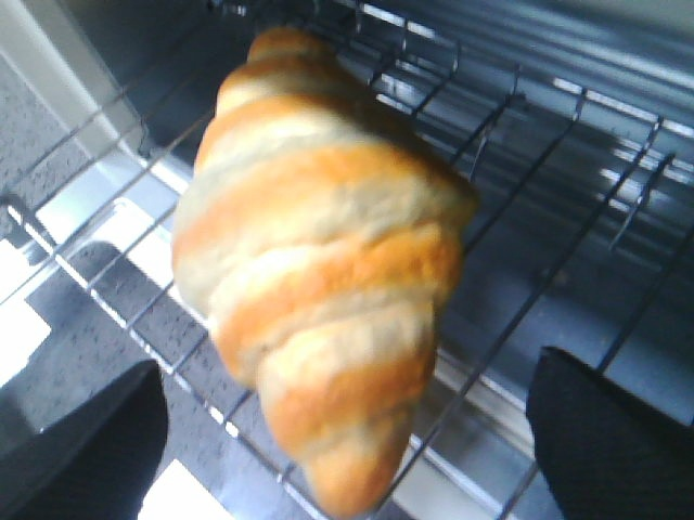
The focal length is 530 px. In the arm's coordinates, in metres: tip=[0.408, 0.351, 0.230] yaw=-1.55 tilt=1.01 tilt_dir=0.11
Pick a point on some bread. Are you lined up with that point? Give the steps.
Bread: at (321, 219)
Going straight down, the gripper lands at: (354, 392)
Offset right in the image ~ -0.004 m
Offset up in the image ~ 0.035 m
Image right, in the arm's axes = (cos(yaw), sin(yaw)) = (cos(-1.55), sin(-1.55)) = (0.021, -1.000)
Image up, in the arm's axes = (-sin(yaw), cos(yaw)) = (1.000, 0.021)
Move = offset right * image right + offset up * image up = -0.004 * (0.021, -1.000) + 0.035 * (1.000, 0.021) = (0.035, 0.005) m
Goal = tip + move = (0.408, 0.351) + (0.035, 0.005) = (0.443, 0.356) m
Distance to move = sqrt(0.035**2 + 0.005**2) = 0.035 m
Lined up (within 0.02 m)? 0.035 >= 0.02, so no
